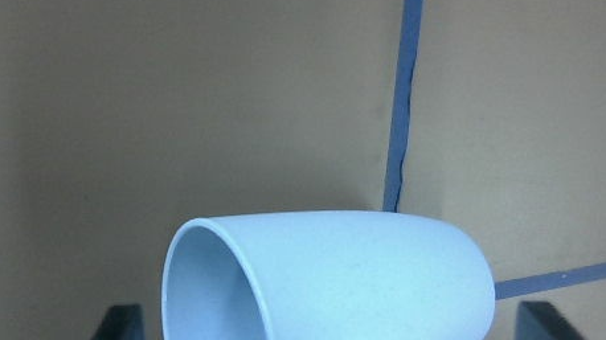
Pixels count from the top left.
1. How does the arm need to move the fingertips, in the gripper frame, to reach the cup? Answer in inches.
Left 0.2 inches, then down 0.2 inches, then forward 0.4 inches
